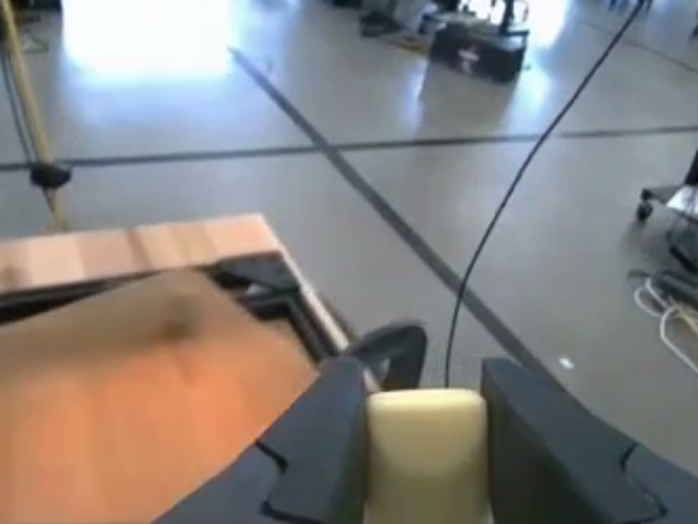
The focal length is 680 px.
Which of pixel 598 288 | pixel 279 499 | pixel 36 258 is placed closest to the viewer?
pixel 279 499

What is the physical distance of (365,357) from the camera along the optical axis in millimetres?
538

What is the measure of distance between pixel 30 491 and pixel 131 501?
0.206ft

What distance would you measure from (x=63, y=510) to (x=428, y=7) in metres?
4.839

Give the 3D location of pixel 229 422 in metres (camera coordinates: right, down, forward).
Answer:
(-0.088, 0.120, 0.507)

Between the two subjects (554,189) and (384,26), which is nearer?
(554,189)

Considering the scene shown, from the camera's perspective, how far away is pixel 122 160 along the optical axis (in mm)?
2684

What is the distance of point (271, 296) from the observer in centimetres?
60.2

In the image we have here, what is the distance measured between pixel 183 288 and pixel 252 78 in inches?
129.09

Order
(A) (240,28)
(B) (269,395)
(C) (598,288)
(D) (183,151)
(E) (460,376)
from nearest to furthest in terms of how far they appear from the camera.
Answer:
(B) (269,395), (E) (460,376), (C) (598,288), (D) (183,151), (A) (240,28)

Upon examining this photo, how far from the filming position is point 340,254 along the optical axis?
2316 millimetres

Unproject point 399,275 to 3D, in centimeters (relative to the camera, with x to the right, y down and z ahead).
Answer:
(16.9, 4.6, 224.9)

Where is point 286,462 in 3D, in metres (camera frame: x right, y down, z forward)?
(-0.006, 0.021, 0.069)

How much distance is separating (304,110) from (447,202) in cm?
102.7

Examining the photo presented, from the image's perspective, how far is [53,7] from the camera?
420.9 centimetres

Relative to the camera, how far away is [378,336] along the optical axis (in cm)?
54.3

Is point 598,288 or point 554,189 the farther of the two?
point 554,189

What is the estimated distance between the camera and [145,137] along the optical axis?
9.489 ft

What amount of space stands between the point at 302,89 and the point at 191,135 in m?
0.855

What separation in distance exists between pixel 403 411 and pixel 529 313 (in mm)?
2157

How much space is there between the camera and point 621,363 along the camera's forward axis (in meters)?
2.004

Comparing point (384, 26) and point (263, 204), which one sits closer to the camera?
point (263, 204)

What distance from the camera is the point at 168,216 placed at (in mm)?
2372
